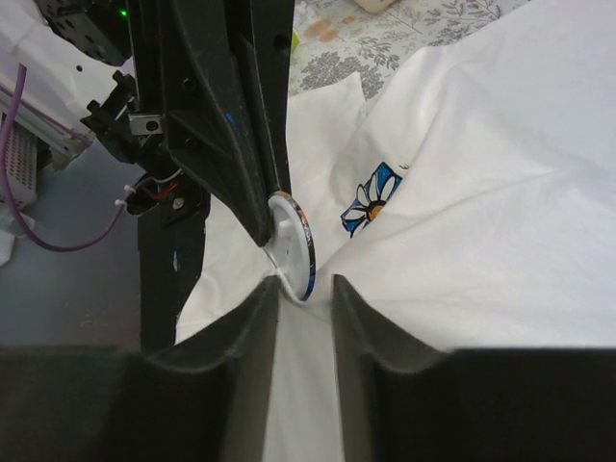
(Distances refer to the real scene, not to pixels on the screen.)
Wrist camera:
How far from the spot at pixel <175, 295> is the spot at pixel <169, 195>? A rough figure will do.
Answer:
It's about 164 mm.
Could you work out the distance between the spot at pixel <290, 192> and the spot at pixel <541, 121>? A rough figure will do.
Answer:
~293 mm
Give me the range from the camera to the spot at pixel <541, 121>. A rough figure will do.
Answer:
That's 334 mm.
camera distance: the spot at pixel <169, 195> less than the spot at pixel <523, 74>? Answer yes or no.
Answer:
no
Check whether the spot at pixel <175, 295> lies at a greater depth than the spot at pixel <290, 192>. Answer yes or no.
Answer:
yes
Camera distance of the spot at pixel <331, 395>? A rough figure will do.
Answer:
Approximately 293 mm.
